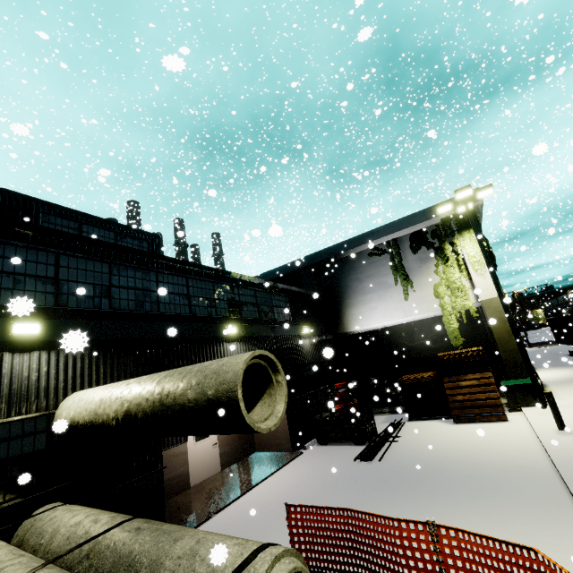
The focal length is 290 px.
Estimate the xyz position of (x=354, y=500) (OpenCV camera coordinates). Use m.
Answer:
(1.76, 5.52, 7.37)

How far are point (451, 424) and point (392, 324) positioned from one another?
8872 millimetres

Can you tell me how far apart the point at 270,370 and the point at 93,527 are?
11.4 feet

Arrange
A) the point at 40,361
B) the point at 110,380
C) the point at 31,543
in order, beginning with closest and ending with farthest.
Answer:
1. the point at 31,543
2. the point at 40,361
3. the point at 110,380

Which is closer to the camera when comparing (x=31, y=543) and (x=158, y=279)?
(x=31, y=543)

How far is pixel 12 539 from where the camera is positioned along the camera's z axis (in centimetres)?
499

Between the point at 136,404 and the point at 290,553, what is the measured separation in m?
3.07

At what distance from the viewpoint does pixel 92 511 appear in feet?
15.7

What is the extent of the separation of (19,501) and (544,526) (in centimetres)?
970

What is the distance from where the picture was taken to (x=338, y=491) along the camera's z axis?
807 cm

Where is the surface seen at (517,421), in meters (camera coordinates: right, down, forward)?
(9.00, 5.26, 11.18)

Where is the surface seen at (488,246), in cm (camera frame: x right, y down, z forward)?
(1109, -219, 1574)

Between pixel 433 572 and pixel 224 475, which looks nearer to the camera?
pixel 433 572

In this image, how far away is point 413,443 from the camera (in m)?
10.8

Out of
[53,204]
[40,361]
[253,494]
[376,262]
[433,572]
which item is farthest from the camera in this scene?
[376,262]

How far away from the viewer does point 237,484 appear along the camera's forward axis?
970cm

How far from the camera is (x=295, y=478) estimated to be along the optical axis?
9.53 m

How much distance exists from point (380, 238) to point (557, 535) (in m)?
14.7

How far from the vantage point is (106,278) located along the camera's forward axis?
800 cm

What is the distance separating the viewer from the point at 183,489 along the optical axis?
9.95 m

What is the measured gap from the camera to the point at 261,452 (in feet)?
42.5

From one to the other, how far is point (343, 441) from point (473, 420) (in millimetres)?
5424
